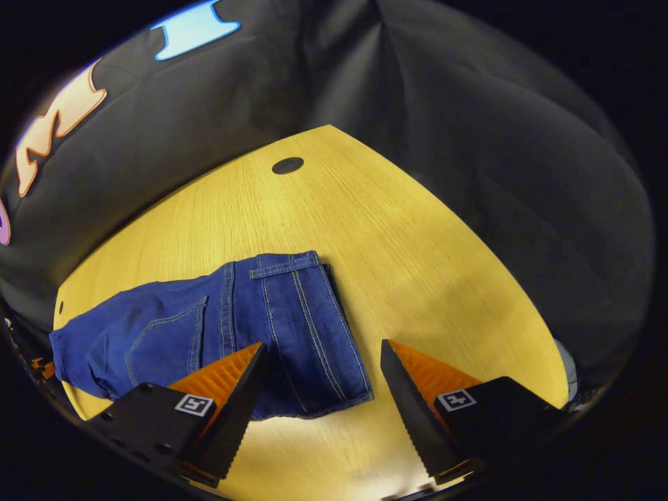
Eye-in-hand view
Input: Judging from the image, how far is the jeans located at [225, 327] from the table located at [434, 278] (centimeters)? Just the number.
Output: 19.2
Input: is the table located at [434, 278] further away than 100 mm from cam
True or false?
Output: true
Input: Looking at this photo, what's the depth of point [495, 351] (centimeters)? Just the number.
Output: 13.9
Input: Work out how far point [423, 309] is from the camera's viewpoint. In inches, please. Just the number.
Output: 7.0
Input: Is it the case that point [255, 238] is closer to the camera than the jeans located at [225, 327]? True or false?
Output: false
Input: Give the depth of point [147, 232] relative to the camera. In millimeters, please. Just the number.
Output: 336
